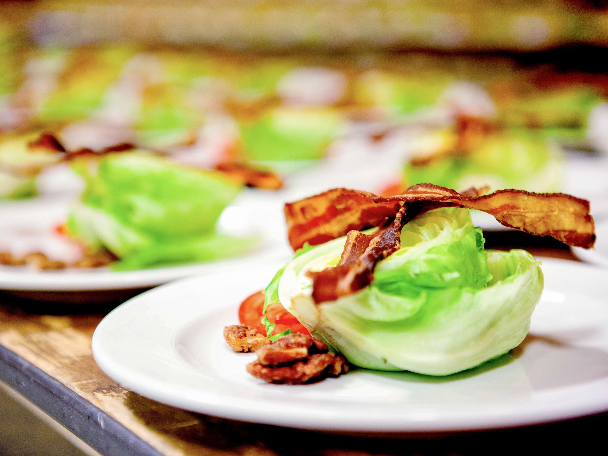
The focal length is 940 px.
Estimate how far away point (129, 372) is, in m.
0.40
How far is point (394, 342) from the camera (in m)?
0.42
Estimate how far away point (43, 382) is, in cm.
47.4
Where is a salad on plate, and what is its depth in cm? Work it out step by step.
Location: (400, 283)
Opposite edges: (223, 332), (592, 228)
Size in the image = √((592 − 223)² + (332 − 228)²) = 383 px
Actual size ≈ 17.5 cm
Depth = focal length × actual size / size in the image = 940 × 17.5 / 383 = 43.0 cm
